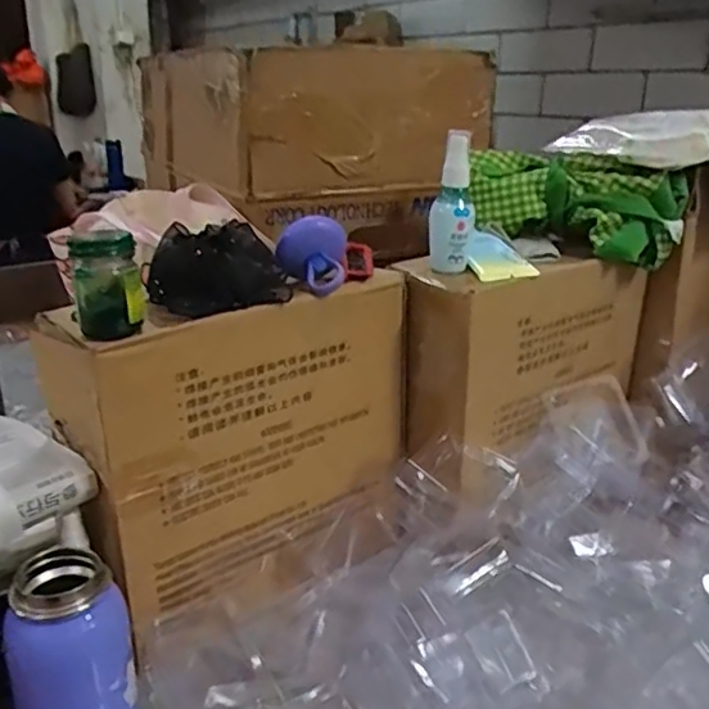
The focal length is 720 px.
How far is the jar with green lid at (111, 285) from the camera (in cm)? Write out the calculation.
Endpoints: (101, 230), (115, 341)
True size: about 7.7 cm
Apparent size = sqrt((115 - 101)^2 + (341 - 230)^2) = 112 px
Distance from the camera = focal length * true size / apparent size = 720 * 7.7 / 112 = 49.5 cm
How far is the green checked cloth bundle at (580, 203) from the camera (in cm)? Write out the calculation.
Endpoints: (469, 184), (683, 224)
True size: about 21.8 cm
Apparent size = sqrt((683 - 469)^2 + (224 - 184)^2) = 218 px
Distance from the camera = focal length * true size / apparent size = 720 * 21.8 / 218 = 72.0 cm
